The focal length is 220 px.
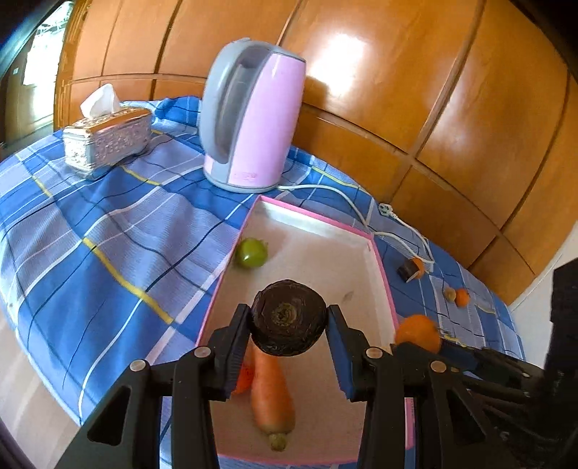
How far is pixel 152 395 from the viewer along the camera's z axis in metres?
0.06

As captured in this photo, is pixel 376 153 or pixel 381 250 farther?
pixel 376 153

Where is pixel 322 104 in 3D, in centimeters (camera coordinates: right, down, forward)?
(7.9, -33.1, 41.5)

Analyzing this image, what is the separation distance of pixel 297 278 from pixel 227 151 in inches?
8.07

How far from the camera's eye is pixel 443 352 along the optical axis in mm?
131

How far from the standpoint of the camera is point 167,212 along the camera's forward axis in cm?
25.7

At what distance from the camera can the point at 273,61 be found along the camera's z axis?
0.699 ft

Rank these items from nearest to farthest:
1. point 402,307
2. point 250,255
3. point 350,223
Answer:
point 250,255, point 402,307, point 350,223

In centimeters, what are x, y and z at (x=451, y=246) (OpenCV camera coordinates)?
(47.4, -1.5, 51.4)

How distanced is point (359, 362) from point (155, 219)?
0.882 feet

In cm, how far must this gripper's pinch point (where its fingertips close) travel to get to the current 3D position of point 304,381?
8.6

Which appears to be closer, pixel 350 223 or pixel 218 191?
pixel 218 191

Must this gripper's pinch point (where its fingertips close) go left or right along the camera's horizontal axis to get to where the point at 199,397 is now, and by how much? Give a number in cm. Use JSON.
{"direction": "left", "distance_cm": 2.6}

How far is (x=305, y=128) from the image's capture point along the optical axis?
18.10 inches

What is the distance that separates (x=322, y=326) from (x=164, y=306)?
14.0 centimetres

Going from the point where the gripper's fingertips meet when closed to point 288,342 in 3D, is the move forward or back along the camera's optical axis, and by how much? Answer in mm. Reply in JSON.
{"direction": "back", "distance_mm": 29}

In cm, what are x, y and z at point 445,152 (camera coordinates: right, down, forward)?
(37.5, -23.5, 38.7)

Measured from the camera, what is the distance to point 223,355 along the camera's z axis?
74mm

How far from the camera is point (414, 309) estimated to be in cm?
29.8

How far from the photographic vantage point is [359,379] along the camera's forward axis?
66 millimetres

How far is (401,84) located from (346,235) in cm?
37.5

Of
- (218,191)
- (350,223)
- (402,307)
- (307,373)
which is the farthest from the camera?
(350,223)

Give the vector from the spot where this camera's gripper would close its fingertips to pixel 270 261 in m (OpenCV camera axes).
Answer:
(-0.019, -0.023, 0.127)

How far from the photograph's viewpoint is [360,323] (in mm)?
235

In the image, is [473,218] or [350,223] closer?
[350,223]

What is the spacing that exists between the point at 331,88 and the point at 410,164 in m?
0.25

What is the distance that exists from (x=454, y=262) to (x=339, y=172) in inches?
15.73
